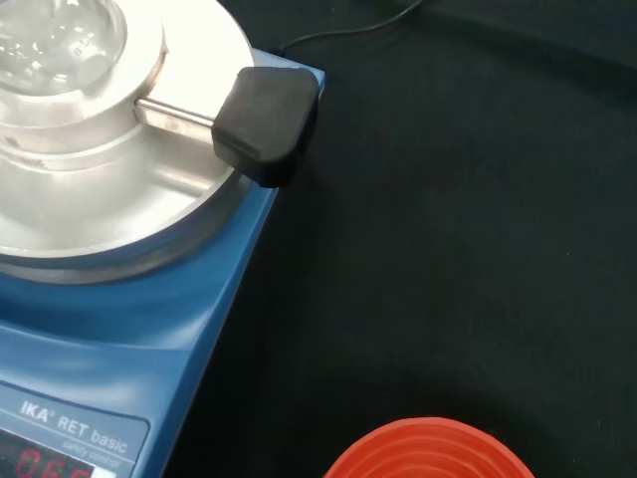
Input: Which is nearer to us in this shot, the black clamp knob seen at (267,123) or the stand seen at (428,453)?
Output: The black clamp knob
Input: Distance of the surface at (73,39) from the lens?
Output: 210 millimetres
Input: distance from camera to the surface at (377,284)?
Output: 307 millimetres
Input: please estimate depth for the surface at (228,121)
Output: 203 millimetres
Input: How far back from the lens is the surface at (497,32)?
Output: 378 millimetres
Input: Is it the case that the surface at (40,316) lies farther from the camera than the surface at (317,205)? True or false?
Output: False
